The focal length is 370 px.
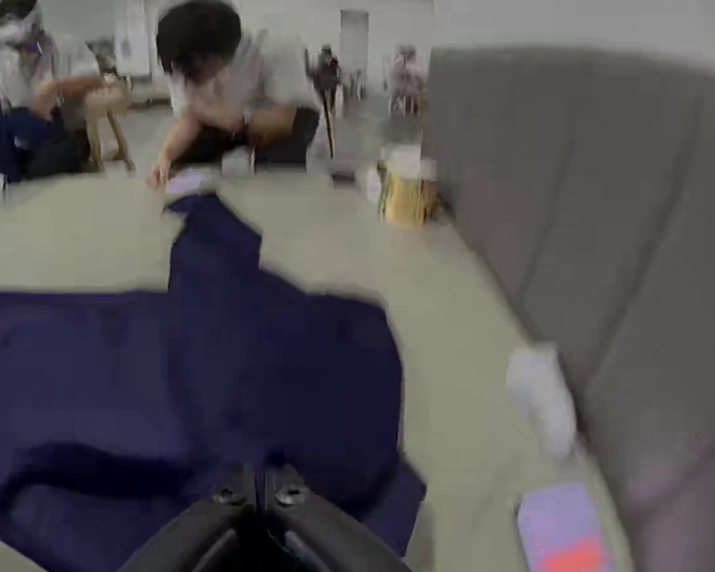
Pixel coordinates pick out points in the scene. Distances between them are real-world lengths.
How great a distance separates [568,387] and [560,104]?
31.9cm

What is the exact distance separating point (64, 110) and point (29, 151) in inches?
8.76

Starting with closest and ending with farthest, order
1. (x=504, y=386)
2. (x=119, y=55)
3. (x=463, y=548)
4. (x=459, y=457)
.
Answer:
(x=463, y=548), (x=459, y=457), (x=504, y=386), (x=119, y=55)

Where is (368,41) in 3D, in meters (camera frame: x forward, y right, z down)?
(7.525, 0.573, -5.600)

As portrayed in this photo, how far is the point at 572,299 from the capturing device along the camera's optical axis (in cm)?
38.3

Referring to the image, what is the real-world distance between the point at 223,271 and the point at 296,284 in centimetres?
9.9

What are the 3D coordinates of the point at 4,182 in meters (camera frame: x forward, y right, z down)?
(0.791, -1.110, -0.371)

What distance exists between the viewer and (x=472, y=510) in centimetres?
27.0

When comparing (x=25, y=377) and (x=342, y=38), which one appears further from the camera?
(x=342, y=38)

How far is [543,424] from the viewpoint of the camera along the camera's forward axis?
34.6cm

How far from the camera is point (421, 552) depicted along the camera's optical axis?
0.24 meters

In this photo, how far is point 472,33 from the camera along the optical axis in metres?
0.84

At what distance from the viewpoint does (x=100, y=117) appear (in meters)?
1.18

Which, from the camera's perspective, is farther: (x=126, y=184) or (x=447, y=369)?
(x=126, y=184)

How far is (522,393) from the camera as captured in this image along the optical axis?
380 millimetres

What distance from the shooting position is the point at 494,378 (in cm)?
40.6

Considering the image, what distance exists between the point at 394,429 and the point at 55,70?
1.61 m

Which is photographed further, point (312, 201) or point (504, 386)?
point (312, 201)

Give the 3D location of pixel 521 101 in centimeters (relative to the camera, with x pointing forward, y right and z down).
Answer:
(47.1, 24.8, -25.8)

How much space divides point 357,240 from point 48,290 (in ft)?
1.67

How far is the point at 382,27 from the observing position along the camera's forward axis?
24.139ft

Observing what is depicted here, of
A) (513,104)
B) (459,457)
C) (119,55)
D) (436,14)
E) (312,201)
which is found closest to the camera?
(459,457)

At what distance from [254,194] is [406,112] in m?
6.82
